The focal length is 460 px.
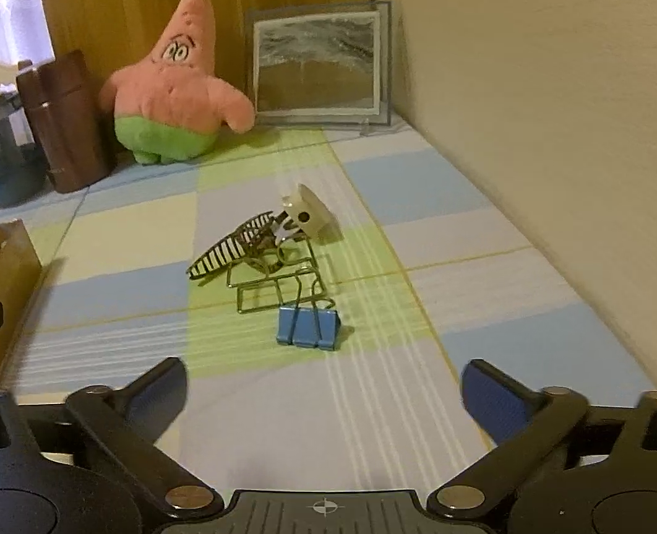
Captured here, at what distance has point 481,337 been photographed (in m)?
0.295

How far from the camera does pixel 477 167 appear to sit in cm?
45.6

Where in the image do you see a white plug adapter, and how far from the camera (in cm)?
[309, 210], 38.5 cm

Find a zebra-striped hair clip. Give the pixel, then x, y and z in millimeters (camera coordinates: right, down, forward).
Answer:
(227, 254), at (-88, -11, 396)

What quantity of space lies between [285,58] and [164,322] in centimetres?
42.6

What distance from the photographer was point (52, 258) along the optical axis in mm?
444

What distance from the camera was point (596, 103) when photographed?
9.89 inches

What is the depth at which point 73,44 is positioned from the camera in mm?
562

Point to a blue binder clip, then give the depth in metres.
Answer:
(309, 328), 0.308 metres

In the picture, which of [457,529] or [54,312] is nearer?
[457,529]

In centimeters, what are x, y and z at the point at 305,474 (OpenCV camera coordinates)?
(-1.2, 11.2, 23.1)

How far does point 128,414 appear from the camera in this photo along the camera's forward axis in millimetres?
89

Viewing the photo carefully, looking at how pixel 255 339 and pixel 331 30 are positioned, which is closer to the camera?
pixel 255 339

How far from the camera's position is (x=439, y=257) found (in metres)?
0.369

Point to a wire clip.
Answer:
[278, 291]

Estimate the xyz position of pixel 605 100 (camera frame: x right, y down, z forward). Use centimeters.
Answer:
(17.6, -10.3, 24.1)

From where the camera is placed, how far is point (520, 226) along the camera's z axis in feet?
1.288

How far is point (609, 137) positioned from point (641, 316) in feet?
0.383

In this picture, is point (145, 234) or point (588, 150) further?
point (145, 234)

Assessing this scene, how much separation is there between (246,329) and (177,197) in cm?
25.6

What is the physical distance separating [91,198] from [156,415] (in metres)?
0.545
